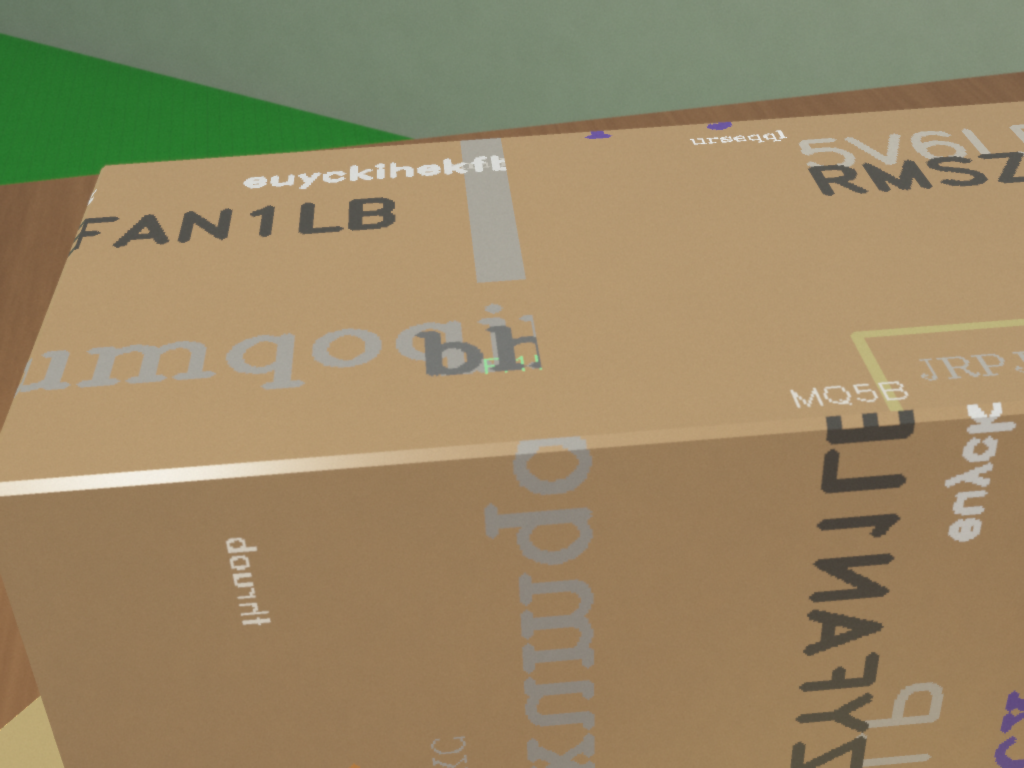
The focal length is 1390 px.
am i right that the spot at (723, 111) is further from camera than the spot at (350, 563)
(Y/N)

Y

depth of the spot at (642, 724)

136 mm

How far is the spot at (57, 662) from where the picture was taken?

125 mm

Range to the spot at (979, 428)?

119 mm

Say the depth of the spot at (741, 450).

118 mm

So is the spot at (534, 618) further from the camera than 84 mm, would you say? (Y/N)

Y

